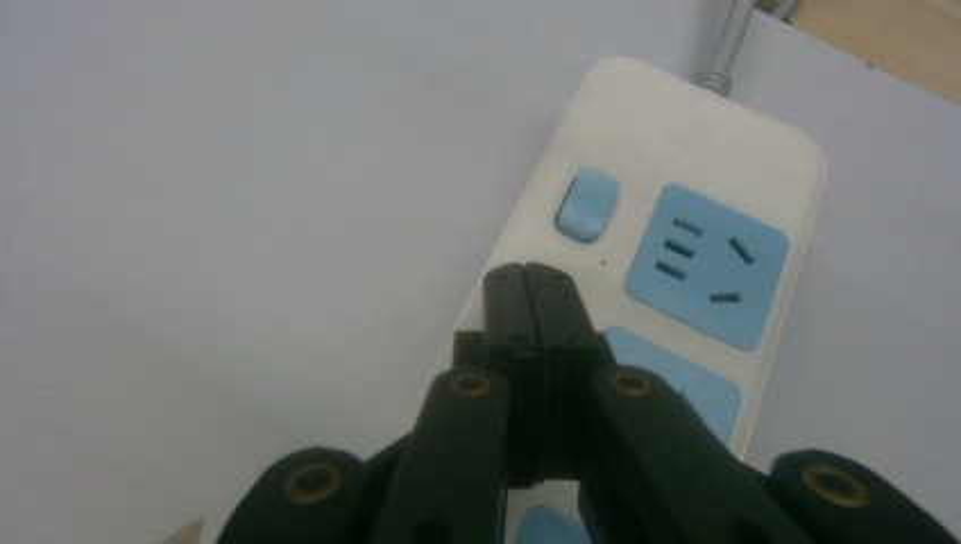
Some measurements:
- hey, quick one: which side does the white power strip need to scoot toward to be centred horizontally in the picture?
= left
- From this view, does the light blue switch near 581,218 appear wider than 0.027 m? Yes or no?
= no
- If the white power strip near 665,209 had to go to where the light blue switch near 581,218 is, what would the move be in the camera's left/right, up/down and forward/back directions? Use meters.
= 0.022 to the left; 0.003 down; 0.003 back
